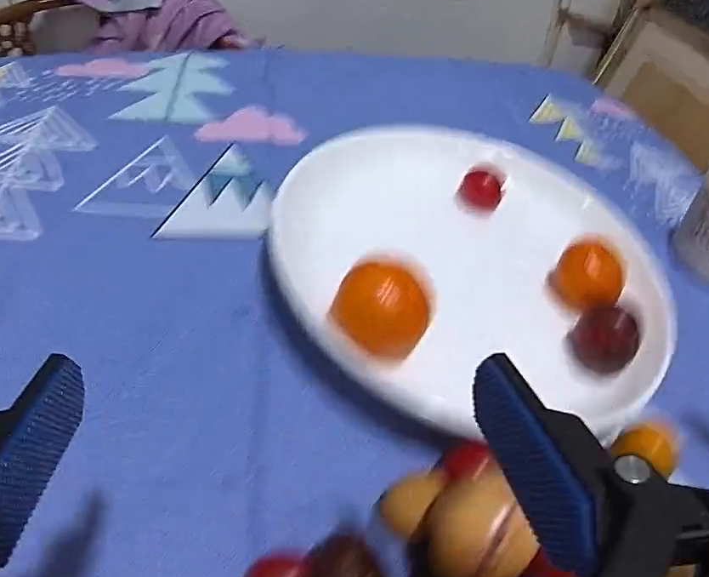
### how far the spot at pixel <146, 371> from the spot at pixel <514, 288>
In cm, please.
22.5 cm

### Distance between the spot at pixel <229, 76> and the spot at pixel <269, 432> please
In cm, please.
36.4 cm

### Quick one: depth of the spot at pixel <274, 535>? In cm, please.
19.8 cm

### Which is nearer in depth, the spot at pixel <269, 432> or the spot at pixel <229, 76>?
the spot at pixel <269, 432>

